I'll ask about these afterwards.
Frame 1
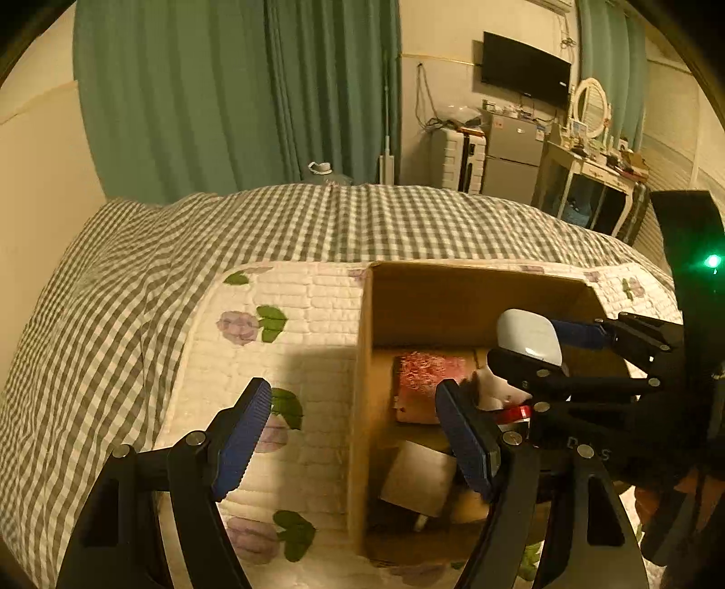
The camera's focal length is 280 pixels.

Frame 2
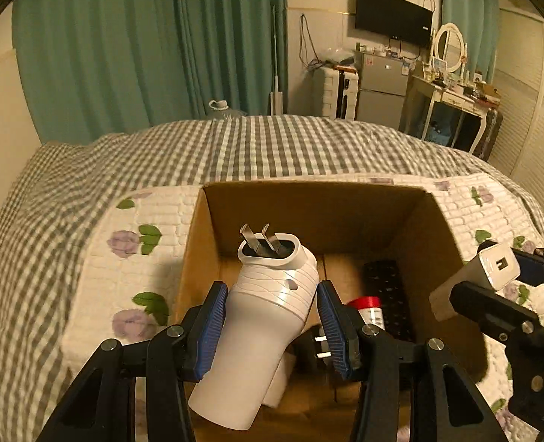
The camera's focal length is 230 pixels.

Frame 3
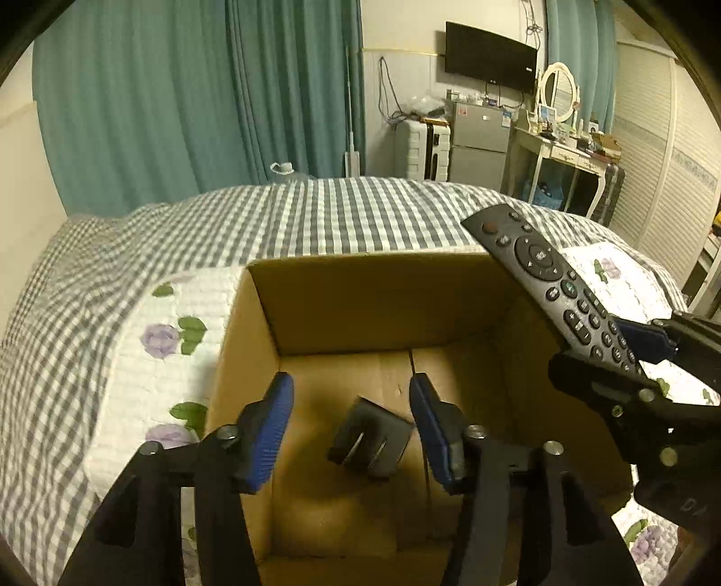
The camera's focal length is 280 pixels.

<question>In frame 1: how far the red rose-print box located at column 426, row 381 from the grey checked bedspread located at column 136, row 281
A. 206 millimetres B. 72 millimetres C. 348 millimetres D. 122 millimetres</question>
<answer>C. 348 millimetres</answer>
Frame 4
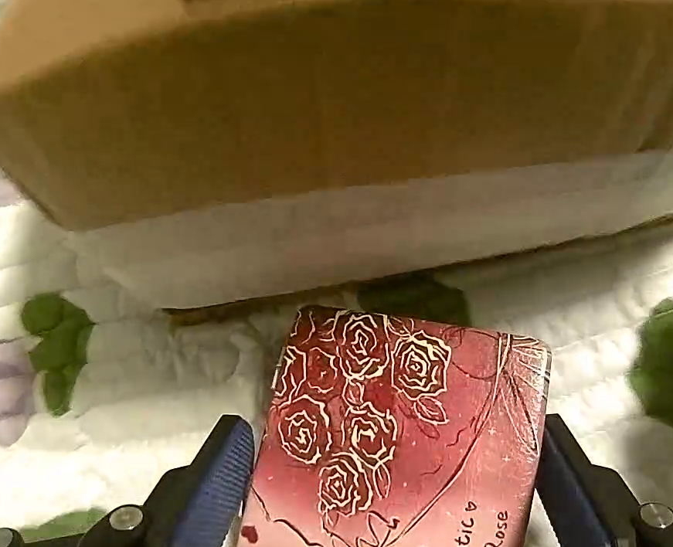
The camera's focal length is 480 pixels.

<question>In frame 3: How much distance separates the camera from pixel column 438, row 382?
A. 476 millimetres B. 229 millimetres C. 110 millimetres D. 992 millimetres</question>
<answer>B. 229 millimetres</answer>
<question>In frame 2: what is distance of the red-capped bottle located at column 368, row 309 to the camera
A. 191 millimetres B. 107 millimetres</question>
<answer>A. 191 millimetres</answer>
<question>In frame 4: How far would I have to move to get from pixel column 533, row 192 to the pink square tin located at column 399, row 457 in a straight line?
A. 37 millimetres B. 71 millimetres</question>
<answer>B. 71 millimetres</answer>
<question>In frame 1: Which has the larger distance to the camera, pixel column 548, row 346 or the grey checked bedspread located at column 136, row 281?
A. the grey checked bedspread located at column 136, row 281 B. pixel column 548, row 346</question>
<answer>A. the grey checked bedspread located at column 136, row 281</answer>
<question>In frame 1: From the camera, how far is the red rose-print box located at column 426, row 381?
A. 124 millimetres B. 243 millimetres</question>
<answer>B. 243 millimetres</answer>
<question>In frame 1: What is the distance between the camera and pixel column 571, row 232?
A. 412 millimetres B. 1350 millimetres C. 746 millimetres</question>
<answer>A. 412 millimetres</answer>
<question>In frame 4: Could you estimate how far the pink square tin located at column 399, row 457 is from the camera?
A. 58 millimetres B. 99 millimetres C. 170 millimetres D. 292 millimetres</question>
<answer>B. 99 millimetres</answer>
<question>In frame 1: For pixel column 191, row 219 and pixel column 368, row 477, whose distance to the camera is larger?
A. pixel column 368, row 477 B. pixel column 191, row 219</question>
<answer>B. pixel column 191, row 219</answer>
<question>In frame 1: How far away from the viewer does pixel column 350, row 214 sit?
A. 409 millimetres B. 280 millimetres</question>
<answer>A. 409 millimetres</answer>
